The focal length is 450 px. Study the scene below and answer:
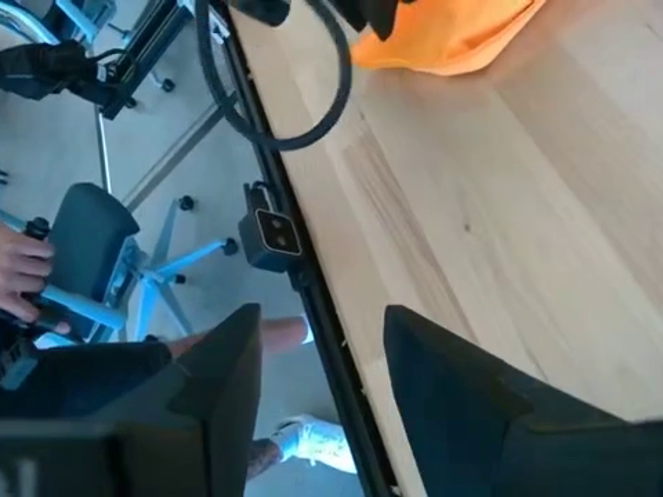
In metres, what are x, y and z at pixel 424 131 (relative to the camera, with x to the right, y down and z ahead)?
(0.073, -0.093, 0.363)

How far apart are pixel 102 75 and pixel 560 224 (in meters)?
0.707

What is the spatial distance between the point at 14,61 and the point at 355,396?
2.319 feet

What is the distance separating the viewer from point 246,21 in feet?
1.799

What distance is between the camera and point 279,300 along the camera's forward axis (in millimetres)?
1546

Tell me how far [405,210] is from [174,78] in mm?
2306

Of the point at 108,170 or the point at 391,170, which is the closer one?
the point at 391,170

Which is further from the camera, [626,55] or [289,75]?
[289,75]

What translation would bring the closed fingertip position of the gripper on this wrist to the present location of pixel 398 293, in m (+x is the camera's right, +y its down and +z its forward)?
(0.050, 0.016, 0.240)

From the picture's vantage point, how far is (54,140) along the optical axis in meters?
3.294

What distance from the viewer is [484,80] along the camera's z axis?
0.341 m

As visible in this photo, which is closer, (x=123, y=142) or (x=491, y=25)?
(x=491, y=25)

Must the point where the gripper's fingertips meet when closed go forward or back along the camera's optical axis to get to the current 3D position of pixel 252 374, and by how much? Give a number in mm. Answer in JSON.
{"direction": "back", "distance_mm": 28}

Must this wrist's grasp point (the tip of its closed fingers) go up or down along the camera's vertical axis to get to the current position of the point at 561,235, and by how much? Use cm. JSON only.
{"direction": "up", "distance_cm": 2.6}

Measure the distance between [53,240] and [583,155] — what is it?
5.956ft

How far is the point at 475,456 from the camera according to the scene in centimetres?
6.9

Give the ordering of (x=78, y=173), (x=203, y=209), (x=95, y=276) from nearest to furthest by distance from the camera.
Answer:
1. (x=95, y=276)
2. (x=203, y=209)
3. (x=78, y=173)

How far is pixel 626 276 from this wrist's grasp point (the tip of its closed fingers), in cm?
22.7

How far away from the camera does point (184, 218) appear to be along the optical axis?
1993 mm

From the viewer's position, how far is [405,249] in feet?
1.156

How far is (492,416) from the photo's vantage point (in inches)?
2.54

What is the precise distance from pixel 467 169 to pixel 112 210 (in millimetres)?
1365

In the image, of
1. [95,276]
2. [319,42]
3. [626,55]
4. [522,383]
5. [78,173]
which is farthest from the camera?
[78,173]

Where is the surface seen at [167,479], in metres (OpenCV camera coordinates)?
(-0.015, 0.021, 0.039)

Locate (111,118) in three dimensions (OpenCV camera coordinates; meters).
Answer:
(-0.375, -0.223, 0.728)

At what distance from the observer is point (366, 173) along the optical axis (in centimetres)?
38.9

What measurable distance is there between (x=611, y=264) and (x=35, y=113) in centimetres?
464.5
